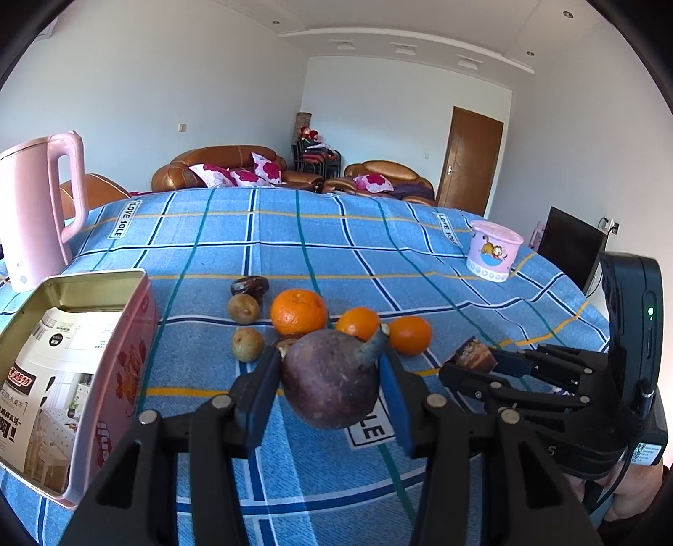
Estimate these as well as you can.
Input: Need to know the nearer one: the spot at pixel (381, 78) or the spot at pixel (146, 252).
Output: The spot at pixel (146, 252) is the nearer one.
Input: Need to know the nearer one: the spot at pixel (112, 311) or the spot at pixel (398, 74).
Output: The spot at pixel (112, 311) is the nearer one.
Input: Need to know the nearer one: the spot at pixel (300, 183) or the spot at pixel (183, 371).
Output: The spot at pixel (183, 371) is the nearer one.
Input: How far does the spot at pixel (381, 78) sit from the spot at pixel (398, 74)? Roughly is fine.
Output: Looks like 30 centimetres.
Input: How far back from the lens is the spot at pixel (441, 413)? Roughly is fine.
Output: Maybe 7 centimetres.
